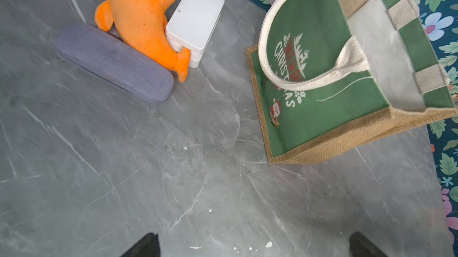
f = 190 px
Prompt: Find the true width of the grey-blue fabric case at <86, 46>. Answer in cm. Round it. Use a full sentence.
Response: In reality, the grey-blue fabric case at <86, 46> is 6 centimeters wide.

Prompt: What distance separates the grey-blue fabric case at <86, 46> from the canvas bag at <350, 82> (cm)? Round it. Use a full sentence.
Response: The real-world distance between the grey-blue fabric case at <86, 46> and the canvas bag at <350, 82> is approximately 35 centimeters.

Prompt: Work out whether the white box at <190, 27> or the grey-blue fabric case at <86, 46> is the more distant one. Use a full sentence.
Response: When the white box at <190, 27> and the grey-blue fabric case at <86, 46> are compared by camera distance, the farther is the white box.

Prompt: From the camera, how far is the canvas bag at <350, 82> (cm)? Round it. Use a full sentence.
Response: The camera is separated from the canvas bag at <350, 82> by 22 centimeters.

